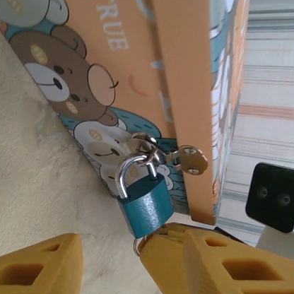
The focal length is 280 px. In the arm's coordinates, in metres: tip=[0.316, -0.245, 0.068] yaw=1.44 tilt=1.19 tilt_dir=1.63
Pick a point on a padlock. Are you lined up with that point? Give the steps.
Padlock: pixel (145, 204)
Where the gripper would land if lowered vertically: (11, 211)
Gap right in the image ≈ 0.033 m
Gap up in the image ≈ -0.003 m
Image right, in the arm's axes = (cos(yaw), sin(yaw)) = (cos(1.44), sin(1.44)) = (0.130, 0.991)
Image up, in the arm's axes = (-sin(yaw), cos(yaw)) = (-0.991, 0.130)
Move = gap right × image right + gap up × image up = 0.033 × (0.130, 0.991) + (-0.003) × (-0.991, 0.130) = (0.007, 0.032) m
New position = tip + move = (0.316, -0.245) + (0.007, 0.032) = (0.323, -0.213) m
Distance to move = √(0.007² + 0.032²) = 0.033 m
Lined up (within 0.02 m)? 0.033 ≥ 0.02, so no
